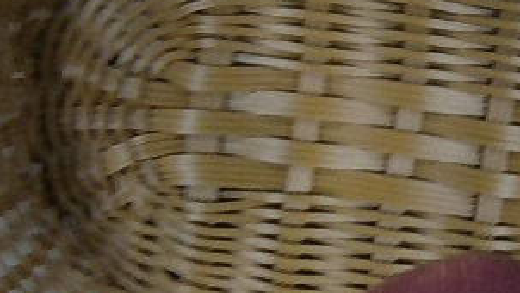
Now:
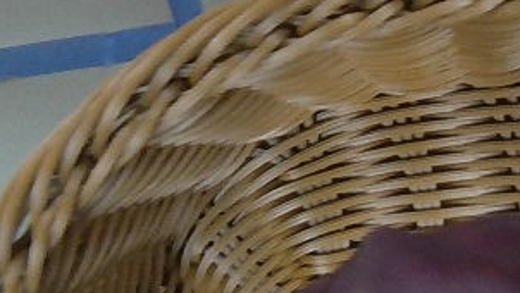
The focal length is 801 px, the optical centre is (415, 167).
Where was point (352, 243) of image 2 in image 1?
[241, 11]
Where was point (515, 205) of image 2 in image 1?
[400, 7]
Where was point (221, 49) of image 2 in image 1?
out of view
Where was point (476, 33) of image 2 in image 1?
out of view
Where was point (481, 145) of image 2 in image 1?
out of view
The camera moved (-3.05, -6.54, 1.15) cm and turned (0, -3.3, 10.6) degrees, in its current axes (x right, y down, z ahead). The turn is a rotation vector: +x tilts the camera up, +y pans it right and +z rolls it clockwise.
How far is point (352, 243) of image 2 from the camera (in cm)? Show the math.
Same point in image 1: (241, 11)
Lens distortion: small
Corrected for the turn = (241, 11) rotated by (0, 3.3, -10.6) degrees = (263, 43)
Parallax in y = 43 - 243 = -200 px
Pixels from centre = 43 - 167 = -124 px
Depth = (focal length · move down - pixels from centre · move ahead) / parallax = (801 · (-6.54) - (-124) · 1.15) / (-200) = (-5238.54 - (-142.6)) / (-200) = -5095.94 / (-200) = 25.5 cm
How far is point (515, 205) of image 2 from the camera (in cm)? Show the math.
Same point in image 1: (400, 7)
Lens distortion: small
Corrected for the turn = (400, 7) rotated by (0, 3.3, -10.6) degrees = (417, 8)
Parallax in y = 8 - 205 = -197 px
Pixels from centre = 8 - 167 = -159 px
Depth = (focal length · move down - pixels from centre · move ahead) / parallax = (801 · (-6.54) - (-159) · 1.15) / (-197) = (-5238.54 - (-182.85)) / (-197) = -5055.69 / (-197) = 25.7 cm
